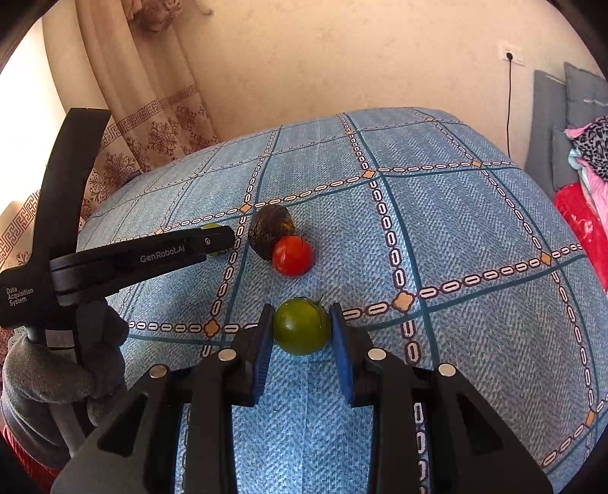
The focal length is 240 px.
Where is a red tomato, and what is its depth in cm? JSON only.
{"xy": [292, 254], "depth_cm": 15.1}
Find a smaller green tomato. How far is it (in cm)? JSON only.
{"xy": [300, 323], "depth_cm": 10.5}
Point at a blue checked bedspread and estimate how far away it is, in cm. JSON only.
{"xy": [440, 249], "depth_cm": 13.8}
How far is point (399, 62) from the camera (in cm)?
68.4
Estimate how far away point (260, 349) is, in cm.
8.2
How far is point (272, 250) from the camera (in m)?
0.162
